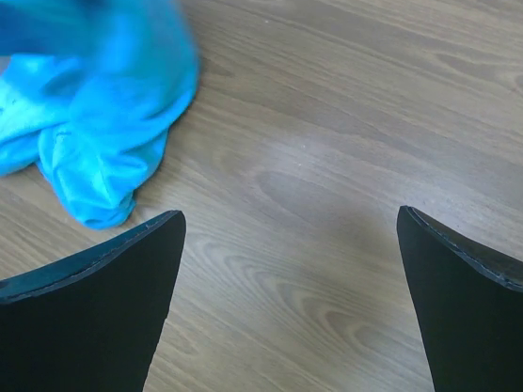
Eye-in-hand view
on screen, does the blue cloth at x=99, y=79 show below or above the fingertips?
Above.

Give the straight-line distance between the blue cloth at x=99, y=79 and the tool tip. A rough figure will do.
Roughly 0.20 meters.

